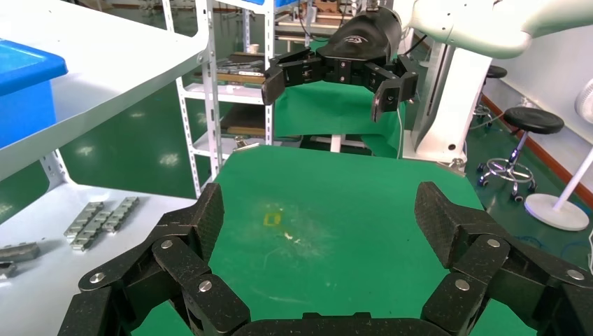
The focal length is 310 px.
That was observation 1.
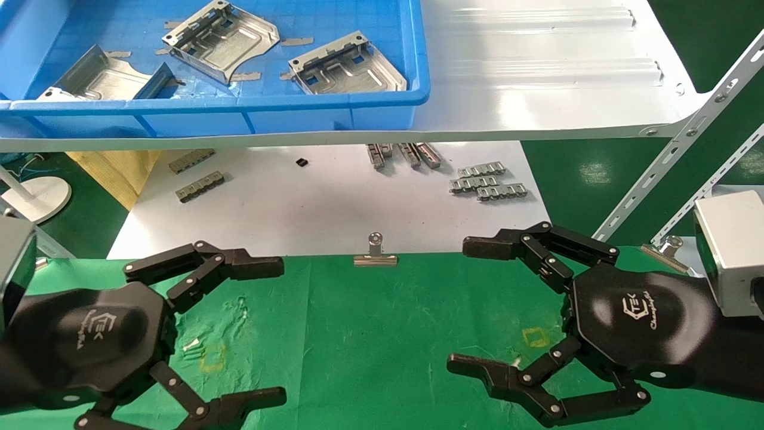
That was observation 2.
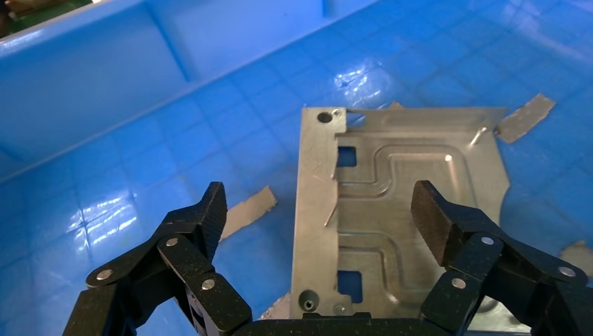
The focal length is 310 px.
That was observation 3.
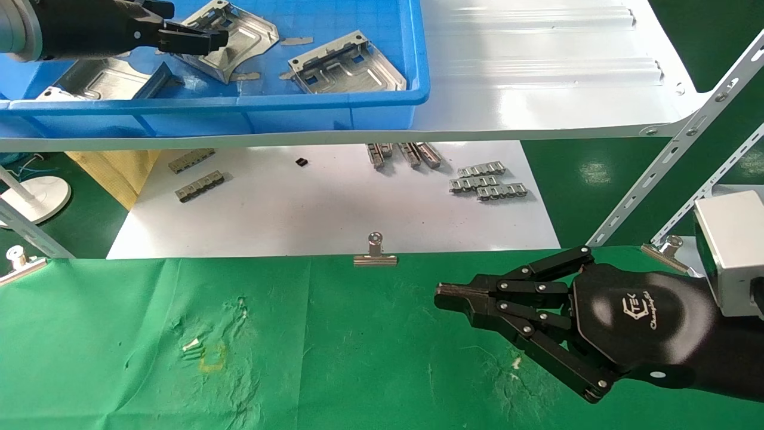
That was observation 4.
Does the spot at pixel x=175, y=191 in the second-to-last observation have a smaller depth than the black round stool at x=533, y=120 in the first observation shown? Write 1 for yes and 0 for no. 1
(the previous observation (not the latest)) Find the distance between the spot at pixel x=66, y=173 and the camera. approximately 0.8 ft
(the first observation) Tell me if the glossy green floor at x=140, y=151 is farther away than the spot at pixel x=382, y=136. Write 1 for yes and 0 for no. 1
